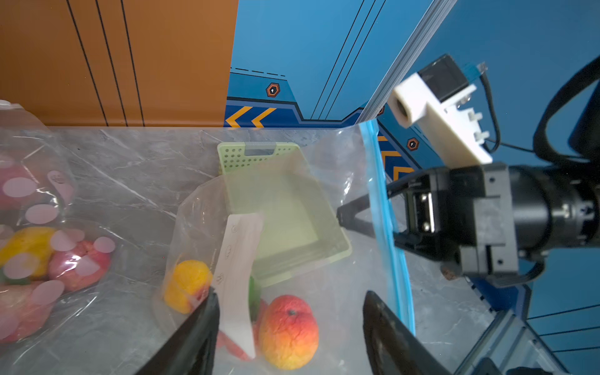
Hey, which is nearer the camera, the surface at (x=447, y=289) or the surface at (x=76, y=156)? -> surface at (x=76, y=156)
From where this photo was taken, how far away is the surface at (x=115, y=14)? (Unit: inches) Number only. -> 14.8
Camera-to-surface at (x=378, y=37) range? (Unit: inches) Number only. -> 25.8
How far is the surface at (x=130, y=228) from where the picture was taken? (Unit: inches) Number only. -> 14.8
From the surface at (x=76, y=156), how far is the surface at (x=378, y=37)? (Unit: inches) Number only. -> 32.6
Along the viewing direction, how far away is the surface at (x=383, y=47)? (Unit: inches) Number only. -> 27.3
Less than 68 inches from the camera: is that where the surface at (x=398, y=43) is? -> Yes.
